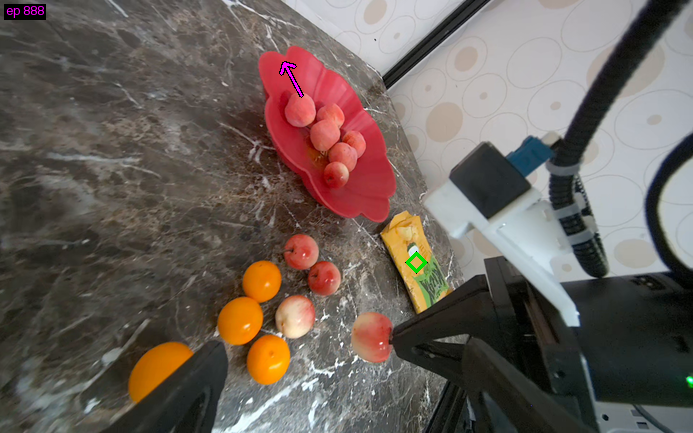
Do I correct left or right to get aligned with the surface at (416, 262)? right
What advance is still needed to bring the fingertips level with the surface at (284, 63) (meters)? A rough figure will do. about 0.30 m
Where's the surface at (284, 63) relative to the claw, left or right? left
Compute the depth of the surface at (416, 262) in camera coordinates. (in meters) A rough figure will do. about 0.43 m
